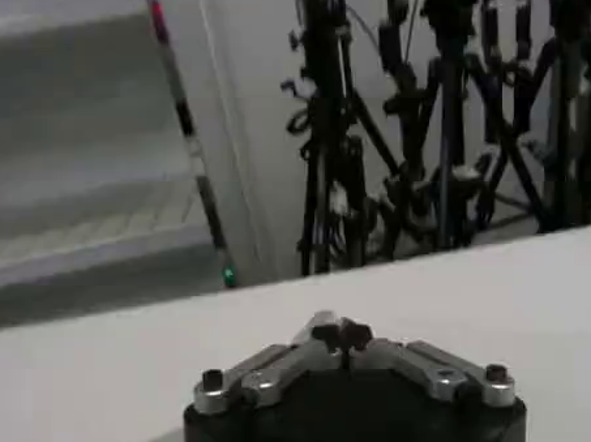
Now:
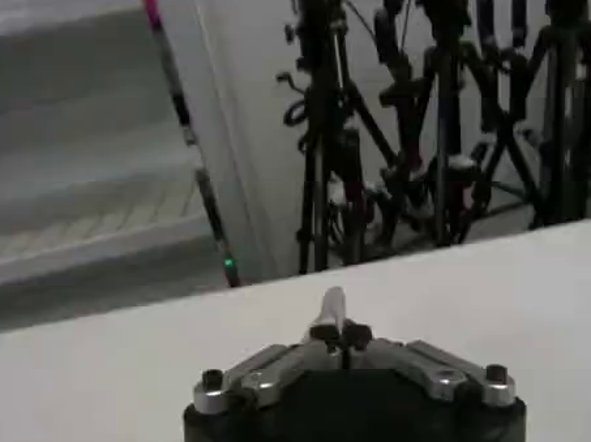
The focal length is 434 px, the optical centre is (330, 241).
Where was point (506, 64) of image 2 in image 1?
[510, 76]
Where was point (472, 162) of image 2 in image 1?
[476, 173]
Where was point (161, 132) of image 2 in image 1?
[162, 140]
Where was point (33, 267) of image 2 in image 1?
[31, 271]
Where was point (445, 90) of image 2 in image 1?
[449, 101]
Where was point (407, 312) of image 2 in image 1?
[409, 316]
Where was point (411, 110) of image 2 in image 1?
[415, 120]
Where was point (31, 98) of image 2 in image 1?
[36, 103]
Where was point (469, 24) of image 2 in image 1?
[473, 35]
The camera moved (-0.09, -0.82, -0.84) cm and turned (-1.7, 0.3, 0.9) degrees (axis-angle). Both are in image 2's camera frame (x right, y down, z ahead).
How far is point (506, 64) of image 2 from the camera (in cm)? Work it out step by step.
Match in image 1: (510, 76)
Lens distortion: small
With the camera's turn undone = (510, 76) rotated by (1.7, -0.3, -0.9) degrees = (507, 59)
Disparity in y = 59 - 64 = -5 px, too small to triangulate
Estimated depth ~ 102.1 cm
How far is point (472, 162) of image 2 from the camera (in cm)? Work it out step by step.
Match in image 1: (476, 173)
Lens distortion: small
With the camera's turn undone = (476, 173) rotated by (1.7, -0.3, -0.9) degrees = (473, 158)
Disparity in y = 158 - 162 = -4 px, too small to triangulate
Estimated depth ~ 100.2 cm
